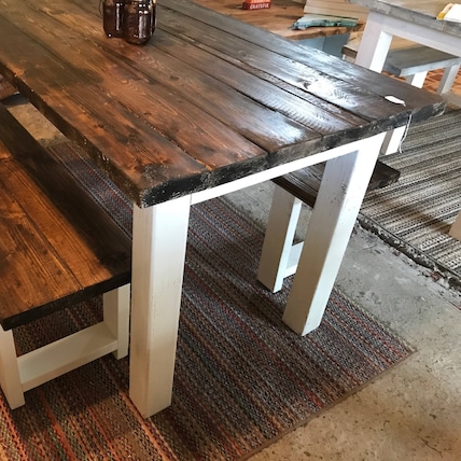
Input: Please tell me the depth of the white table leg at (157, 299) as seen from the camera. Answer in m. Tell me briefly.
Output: In this image, the depth of the white table leg at (157, 299) is roughly 2.13 m.
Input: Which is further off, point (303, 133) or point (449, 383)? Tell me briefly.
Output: Of point (303, 133) and point (449, 383), the one farther from the camera is point (449, 383).
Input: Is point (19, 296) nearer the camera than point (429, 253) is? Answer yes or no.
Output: yes
